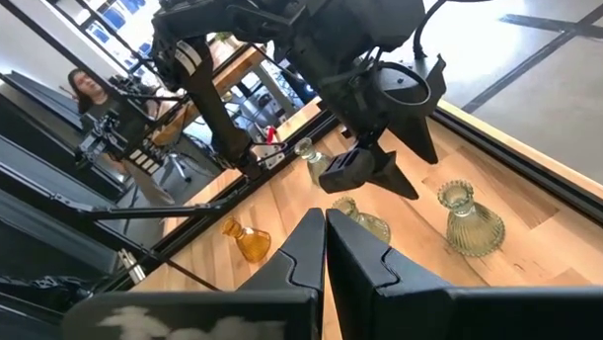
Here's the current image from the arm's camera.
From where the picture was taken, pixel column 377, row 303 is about 0.06 m away.
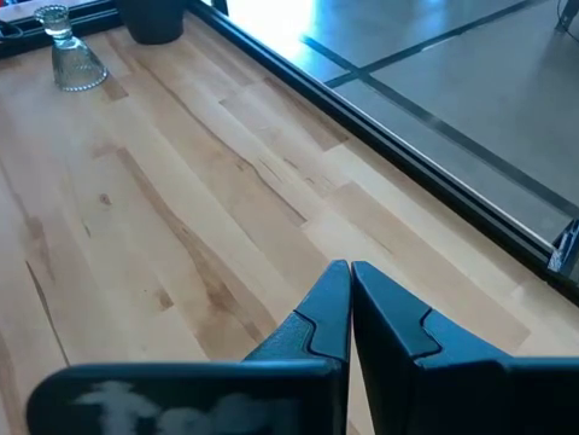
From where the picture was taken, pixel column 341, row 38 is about 2.42 m away.
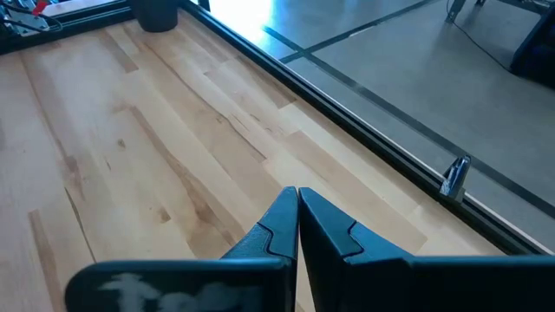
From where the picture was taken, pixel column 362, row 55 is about 2.14 m away.
